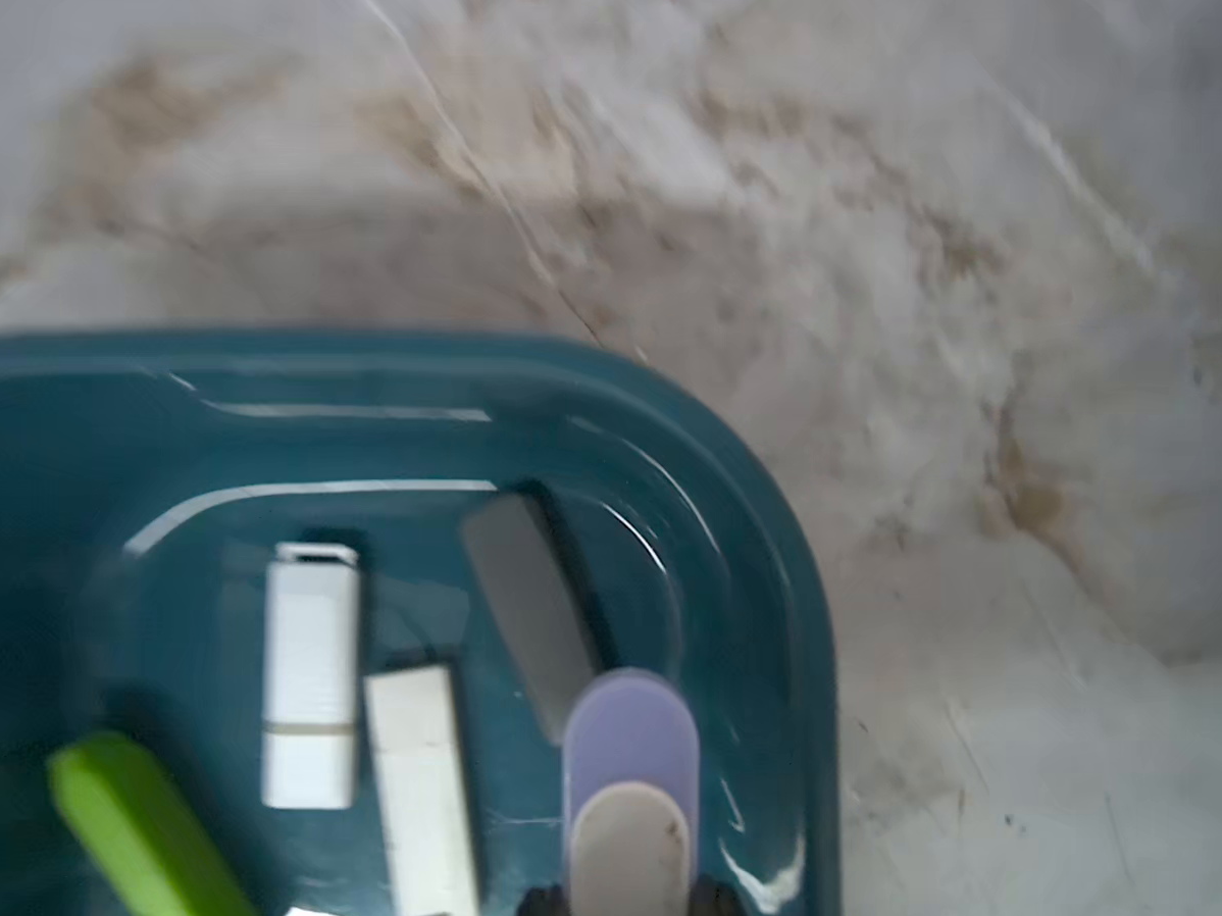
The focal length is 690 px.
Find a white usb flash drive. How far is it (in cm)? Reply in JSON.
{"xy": [310, 572], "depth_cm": 15.3}
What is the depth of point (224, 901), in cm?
15.1
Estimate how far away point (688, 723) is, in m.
0.09
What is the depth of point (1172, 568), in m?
0.17
